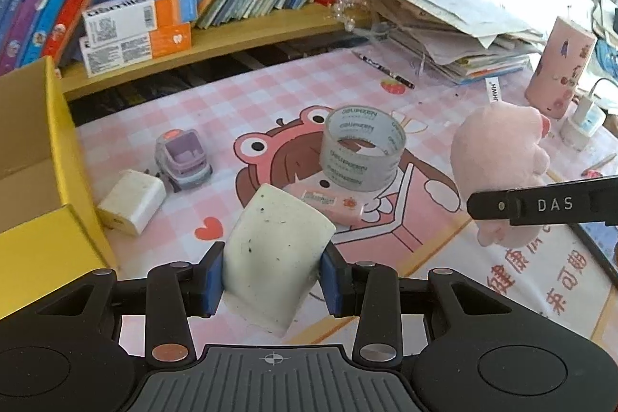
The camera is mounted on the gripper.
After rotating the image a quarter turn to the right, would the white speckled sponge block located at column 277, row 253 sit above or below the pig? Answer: above
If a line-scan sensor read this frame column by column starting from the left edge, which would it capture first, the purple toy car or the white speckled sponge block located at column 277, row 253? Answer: the purple toy car
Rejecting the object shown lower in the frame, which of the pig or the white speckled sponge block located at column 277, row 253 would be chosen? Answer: the pig
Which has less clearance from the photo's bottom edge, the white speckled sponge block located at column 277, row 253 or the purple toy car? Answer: the white speckled sponge block
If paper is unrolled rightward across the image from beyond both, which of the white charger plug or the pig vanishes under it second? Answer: the pig
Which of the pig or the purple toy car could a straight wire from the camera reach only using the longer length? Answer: the purple toy car
